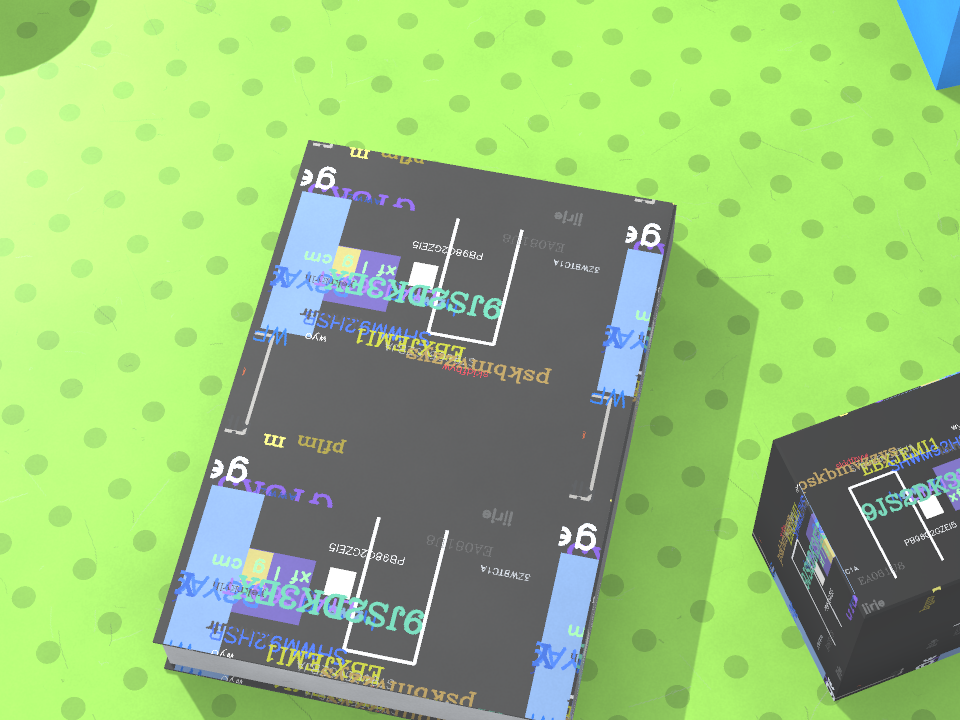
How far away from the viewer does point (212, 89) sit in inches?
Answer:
32.0 inches
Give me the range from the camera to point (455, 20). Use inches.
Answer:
32.5 inches
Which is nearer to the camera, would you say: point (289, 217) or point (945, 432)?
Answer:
Point (945, 432)
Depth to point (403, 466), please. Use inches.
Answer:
27.9 inches
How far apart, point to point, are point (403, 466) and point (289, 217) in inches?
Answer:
4.2 inches
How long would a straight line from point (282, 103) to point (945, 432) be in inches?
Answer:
11.4 inches
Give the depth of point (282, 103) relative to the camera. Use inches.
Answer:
31.8 inches
